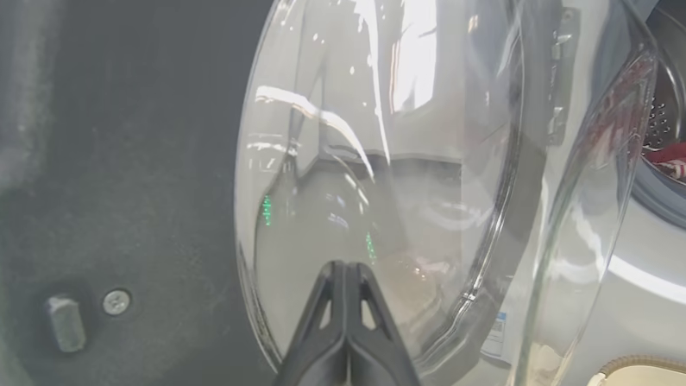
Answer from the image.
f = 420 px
The Euclidean distance from the surface at (609, 348) to the surface at (637, 307) measures 7.3 cm.
The surface at (676, 209) has a depth from the camera of 41.6 cm.
In the real scene, the surface at (676, 367) and the surface at (678, 376) are separated by 1.1 cm, point to point.
In the real scene, the surface at (674, 42) and the surface at (676, 209) are separated by 37.6 cm, point to point.
Comparing the surface at (676, 367) with the surface at (674, 42), the object at greater depth is the surface at (674, 42).
The surface at (609, 348) lies at roughly 50.3 cm from the camera.
The surface at (637, 307) appears at a camera distance of 46.3 cm.
